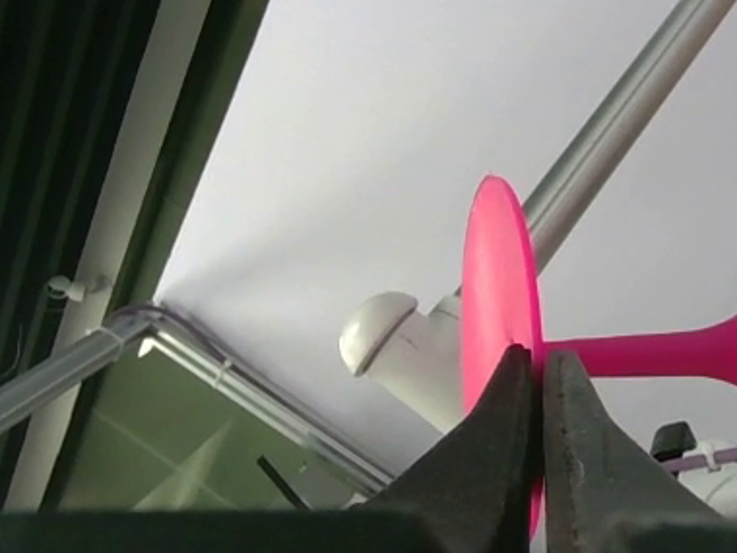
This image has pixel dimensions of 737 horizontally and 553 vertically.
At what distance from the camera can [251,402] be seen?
1.048m

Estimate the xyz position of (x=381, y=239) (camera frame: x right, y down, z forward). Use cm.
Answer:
(1.7, -3.9, 90.9)

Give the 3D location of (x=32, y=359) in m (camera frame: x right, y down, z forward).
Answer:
(-1.141, 0.288, 3.240)

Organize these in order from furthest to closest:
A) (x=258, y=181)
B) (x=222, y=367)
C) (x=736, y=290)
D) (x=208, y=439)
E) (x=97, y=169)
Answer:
(x=208, y=439), (x=97, y=169), (x=222, y=367), (x=258, y=181), (x=736, y=290)

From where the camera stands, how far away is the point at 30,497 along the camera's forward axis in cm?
377.4

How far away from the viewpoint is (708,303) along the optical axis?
0.742 m

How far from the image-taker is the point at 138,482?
3.593 metres

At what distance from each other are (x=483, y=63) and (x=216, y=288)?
0.440 meters

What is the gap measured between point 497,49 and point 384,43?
0.116 meters

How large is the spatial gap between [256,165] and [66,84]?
174.9cm

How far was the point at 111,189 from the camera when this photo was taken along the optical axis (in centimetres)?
299.5

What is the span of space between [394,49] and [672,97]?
275 millimetres

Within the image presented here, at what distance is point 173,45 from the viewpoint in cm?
267.8

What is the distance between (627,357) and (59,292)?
317.2 cm

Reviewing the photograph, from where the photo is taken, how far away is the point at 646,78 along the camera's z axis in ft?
1.019

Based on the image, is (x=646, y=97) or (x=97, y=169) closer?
(x=646, y=97)

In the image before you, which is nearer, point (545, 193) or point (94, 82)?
point (545, 193)

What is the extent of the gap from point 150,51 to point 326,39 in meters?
2.017

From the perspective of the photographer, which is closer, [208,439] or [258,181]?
[258,181]

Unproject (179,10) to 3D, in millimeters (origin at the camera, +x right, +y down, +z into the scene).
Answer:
(-541, -787, 2621)

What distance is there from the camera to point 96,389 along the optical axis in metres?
3.459

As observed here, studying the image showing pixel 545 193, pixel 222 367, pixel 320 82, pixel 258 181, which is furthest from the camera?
pixel 222 367

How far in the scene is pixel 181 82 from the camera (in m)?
2.730
